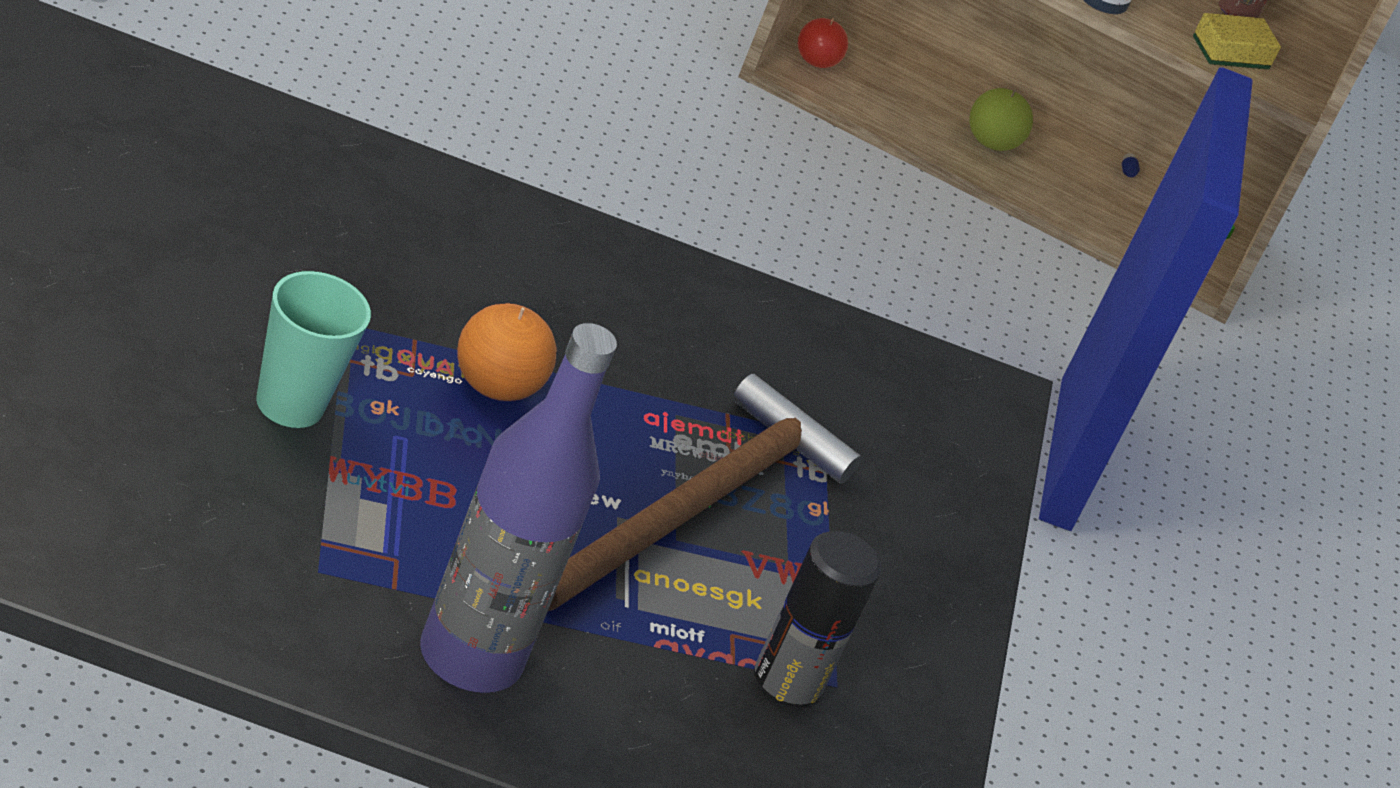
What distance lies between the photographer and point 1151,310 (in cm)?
381.3

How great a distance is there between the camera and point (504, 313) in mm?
2676

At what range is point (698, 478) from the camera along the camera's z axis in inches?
105.23

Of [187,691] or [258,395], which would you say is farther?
[258,395]

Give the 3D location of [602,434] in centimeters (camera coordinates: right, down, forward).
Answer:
(-7.5, 3.1, 271.4)

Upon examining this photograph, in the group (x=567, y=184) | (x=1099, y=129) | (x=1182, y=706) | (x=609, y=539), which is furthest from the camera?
(x=1099, y=129)

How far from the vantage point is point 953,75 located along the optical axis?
15.153 feet

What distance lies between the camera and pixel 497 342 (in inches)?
104.74

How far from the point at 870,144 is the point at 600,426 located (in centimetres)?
180.6

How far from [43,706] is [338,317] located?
88.9 cm

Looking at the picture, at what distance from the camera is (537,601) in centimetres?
242.1

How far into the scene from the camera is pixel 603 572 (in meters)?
2.58

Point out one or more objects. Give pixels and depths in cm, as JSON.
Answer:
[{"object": "bottle", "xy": [520, 528], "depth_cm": 236.8}, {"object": "can", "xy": [817, 618], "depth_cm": 249.6}]

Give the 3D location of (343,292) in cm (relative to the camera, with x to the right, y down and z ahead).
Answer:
(-26.1, -7.4, 259.7)

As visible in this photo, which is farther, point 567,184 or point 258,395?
point 567,184

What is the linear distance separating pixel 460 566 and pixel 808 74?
2.18 meters

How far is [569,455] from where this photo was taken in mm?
2345

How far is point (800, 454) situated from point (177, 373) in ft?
1.62
